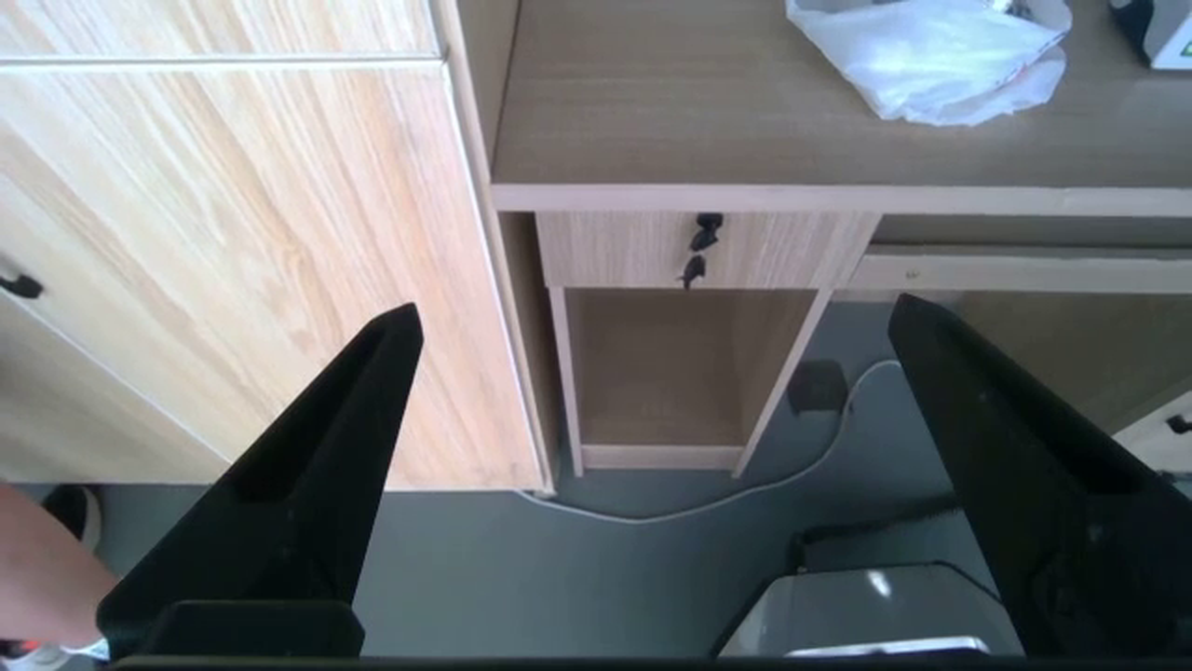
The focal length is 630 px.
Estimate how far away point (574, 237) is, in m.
0.549
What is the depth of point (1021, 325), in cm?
107.4
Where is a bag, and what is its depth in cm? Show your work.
Location: (930, 53)
Endpoints: (831, 63), (1066, 63)
Span in the image = 1066 - 831 = 235 px
True span ≈ 18.8 cm
Distance = focal length · true span / span in the image = 630 · 18.8 / 235 = 50.4 cm
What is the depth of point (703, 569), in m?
1.030
